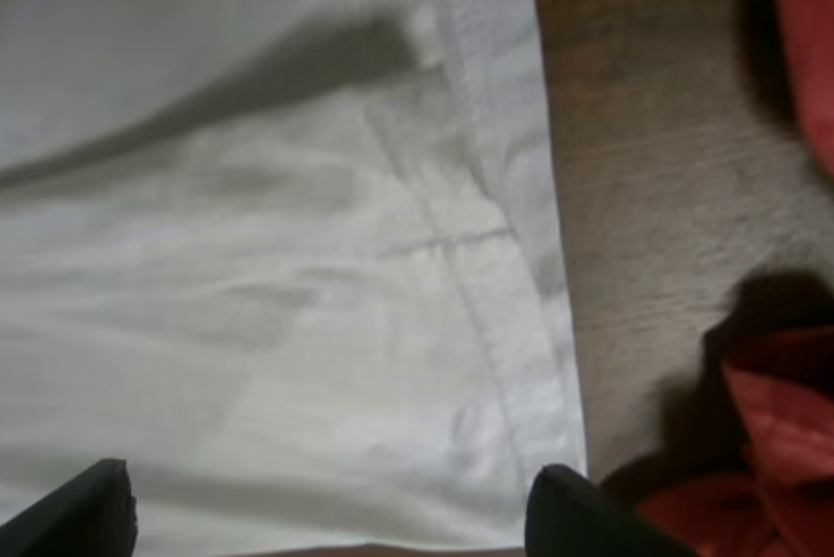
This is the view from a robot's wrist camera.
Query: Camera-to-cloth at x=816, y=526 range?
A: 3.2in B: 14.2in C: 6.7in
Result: C
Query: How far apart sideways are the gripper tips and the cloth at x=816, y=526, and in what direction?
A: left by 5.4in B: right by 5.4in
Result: B
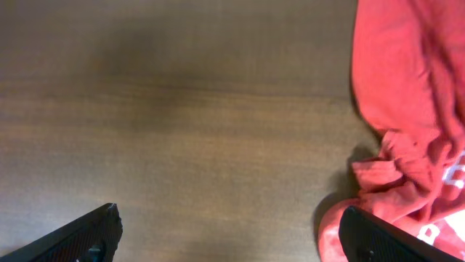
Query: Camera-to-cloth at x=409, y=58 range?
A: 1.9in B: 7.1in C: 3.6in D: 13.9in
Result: D
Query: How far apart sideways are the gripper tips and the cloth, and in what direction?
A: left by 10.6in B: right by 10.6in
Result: B
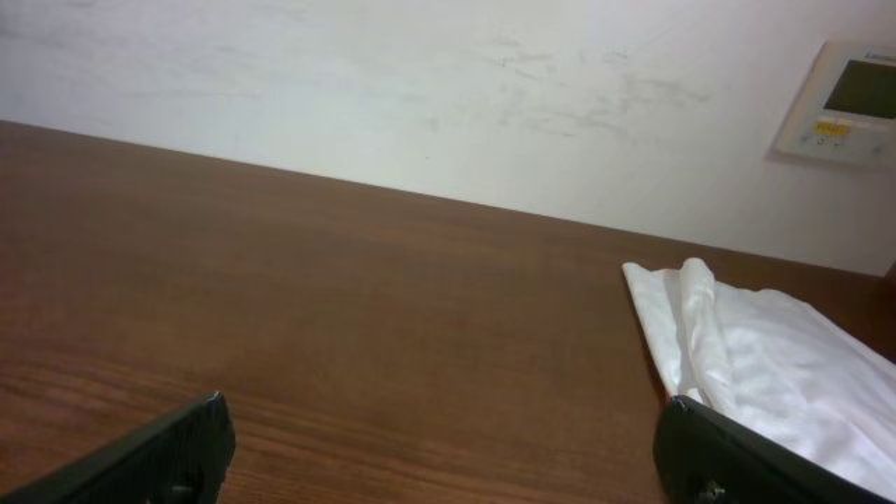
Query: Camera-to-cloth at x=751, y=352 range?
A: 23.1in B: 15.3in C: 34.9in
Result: B
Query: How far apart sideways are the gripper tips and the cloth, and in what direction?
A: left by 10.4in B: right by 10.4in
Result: B
